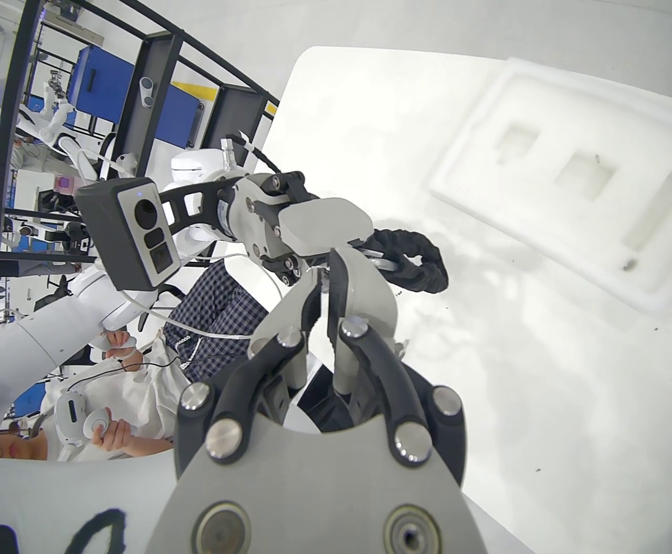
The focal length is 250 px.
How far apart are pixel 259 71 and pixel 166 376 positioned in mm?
1847

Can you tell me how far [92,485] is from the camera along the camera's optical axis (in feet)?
0.768

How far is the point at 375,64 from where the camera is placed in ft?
1.539

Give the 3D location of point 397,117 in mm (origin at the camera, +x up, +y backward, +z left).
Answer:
(269, -443, -129)

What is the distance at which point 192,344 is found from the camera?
2.845ft

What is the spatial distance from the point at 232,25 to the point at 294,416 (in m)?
2.647

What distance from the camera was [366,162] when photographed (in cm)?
47.7

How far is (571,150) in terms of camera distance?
0.282 metres

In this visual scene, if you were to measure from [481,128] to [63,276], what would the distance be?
5.705m

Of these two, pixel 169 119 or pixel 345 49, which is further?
pixel 169 119

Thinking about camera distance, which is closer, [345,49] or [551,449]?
[551,449]

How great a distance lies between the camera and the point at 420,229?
0.417 meters

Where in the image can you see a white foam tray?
(462, 137)

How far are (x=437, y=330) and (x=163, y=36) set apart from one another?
1.104 meters

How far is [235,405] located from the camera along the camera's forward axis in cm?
6.3

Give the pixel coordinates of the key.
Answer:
[325, 285]

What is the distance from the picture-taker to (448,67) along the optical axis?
0.390 meters

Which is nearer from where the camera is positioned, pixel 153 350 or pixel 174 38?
pixel 174 38

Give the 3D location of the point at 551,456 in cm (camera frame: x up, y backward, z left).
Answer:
(-25.9, -30.2, -30.8)
